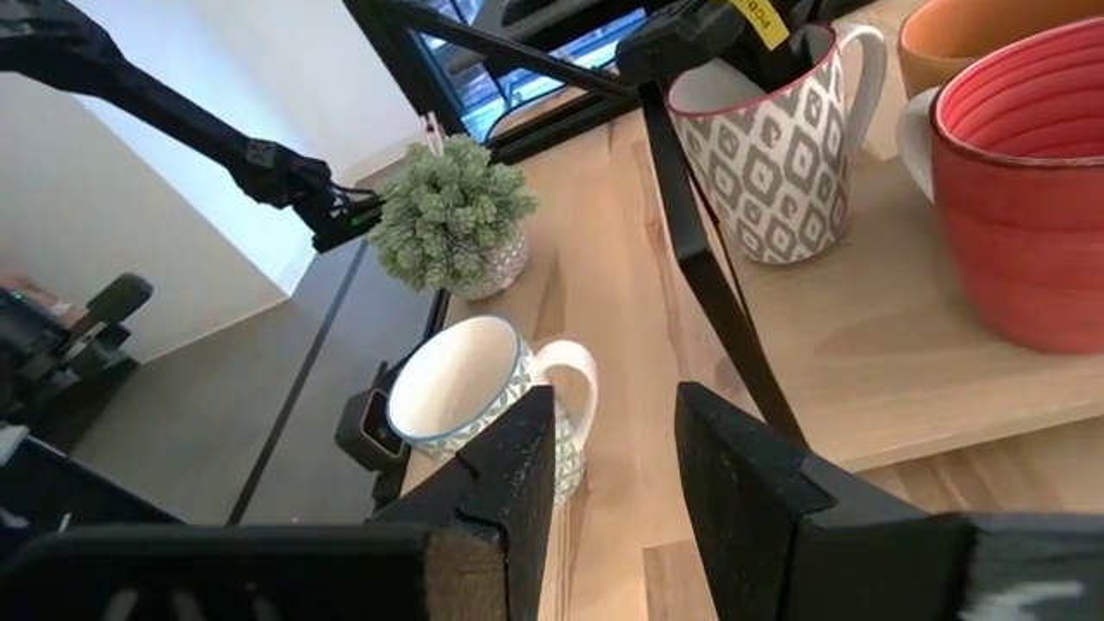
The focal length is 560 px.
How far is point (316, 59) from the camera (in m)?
2.97
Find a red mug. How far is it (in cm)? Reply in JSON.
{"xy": [997, 131], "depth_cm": 22.5}
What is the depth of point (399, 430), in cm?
29.2
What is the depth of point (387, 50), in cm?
65.6
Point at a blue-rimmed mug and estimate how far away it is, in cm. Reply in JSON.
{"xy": [473, 370], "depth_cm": 33.9}
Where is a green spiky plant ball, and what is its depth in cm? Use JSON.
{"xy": [457, 206], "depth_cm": 45.7}
